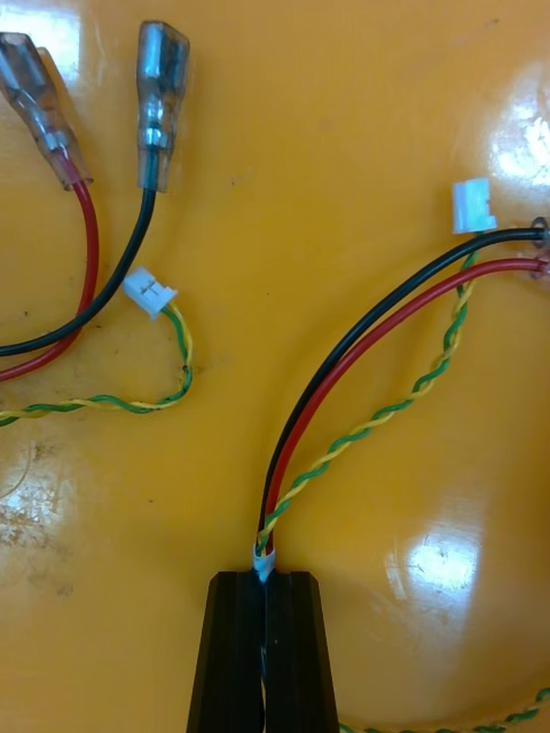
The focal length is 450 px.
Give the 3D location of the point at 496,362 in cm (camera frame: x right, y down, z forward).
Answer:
(4.3, -0.1, 8.4)

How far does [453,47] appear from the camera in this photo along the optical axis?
0.226 feet

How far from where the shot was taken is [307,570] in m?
0.100

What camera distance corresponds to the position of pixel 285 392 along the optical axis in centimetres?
8.7

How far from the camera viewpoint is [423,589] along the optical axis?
10.1cm

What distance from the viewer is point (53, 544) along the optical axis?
10.0 centimetres

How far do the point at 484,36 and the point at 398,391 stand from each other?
0.192ft

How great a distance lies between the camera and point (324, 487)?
9.3 centimetres

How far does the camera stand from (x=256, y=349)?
0.277 feet

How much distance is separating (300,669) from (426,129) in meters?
0.093

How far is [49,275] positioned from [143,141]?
0.030 m

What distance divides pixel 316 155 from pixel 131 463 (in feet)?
0.223

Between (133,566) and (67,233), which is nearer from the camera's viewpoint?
(67,233)

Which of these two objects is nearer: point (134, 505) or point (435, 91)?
point (435, 91)

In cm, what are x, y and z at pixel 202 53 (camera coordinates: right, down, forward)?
(-1.0, -4.9, 7.0)

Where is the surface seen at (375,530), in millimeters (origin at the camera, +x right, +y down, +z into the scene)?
(23, 35, 96)

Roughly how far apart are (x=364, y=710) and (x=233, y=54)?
0.146 metres

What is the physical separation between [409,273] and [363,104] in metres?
0.028

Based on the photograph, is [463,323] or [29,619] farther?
[29,619]

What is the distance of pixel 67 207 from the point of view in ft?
0.254

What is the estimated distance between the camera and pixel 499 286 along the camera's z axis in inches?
3.14
